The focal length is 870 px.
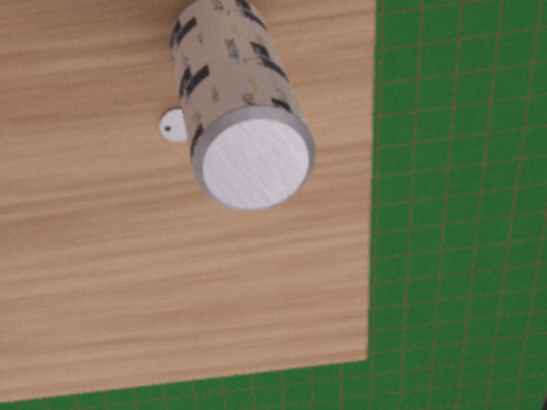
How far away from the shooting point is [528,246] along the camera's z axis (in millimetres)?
1686

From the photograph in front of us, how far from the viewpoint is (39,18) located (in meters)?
0.46

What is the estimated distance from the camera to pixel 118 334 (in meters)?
0.59

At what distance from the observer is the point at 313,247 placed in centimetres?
57.9

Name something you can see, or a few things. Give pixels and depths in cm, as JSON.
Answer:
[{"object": "can", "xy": [239, 107], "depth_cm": 36.2}, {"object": "key", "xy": [175, 123], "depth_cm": 50.3}]

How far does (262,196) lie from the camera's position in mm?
383

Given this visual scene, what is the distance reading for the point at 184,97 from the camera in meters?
0.41

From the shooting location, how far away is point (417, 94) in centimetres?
145.8
